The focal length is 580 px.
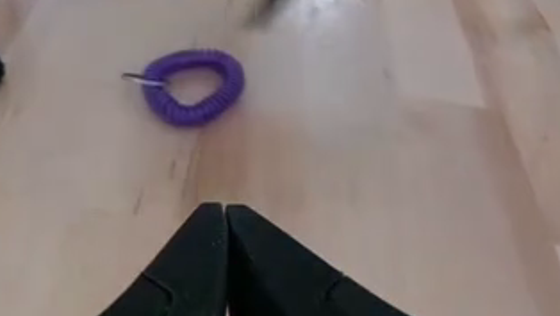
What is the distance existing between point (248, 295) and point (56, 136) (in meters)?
0.190

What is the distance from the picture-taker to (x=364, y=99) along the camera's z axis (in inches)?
11.48

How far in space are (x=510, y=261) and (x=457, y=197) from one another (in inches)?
1.29

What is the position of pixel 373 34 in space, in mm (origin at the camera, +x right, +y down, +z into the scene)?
(50, -69, 334)

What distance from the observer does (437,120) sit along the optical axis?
0.287m

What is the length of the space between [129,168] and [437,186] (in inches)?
5.07

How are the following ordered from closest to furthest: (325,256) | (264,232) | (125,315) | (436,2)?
(125,315) → (264,232) → (325,256) → (436,2)

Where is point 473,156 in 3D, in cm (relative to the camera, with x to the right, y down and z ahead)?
(8.3, -0.1, 27.3)

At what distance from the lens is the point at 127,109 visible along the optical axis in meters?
0.263

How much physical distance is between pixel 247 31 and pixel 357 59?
62mm

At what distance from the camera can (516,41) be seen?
345 millimetres

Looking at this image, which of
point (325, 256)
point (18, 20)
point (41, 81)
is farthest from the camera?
point (18, 20)

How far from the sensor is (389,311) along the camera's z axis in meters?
0.069

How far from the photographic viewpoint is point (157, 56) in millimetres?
296

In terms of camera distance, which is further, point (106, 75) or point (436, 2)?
point (436, 2)

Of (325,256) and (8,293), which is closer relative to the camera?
(8,293)

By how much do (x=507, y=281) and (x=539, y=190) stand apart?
0.054 metres

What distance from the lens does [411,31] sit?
341 millimetres

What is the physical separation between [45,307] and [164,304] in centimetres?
14.2

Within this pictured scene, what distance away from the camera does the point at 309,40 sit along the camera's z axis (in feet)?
1.062

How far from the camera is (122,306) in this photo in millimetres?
66

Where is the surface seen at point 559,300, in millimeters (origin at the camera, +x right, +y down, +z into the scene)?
(95, 49, 224)

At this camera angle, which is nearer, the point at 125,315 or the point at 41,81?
the point at 125,315
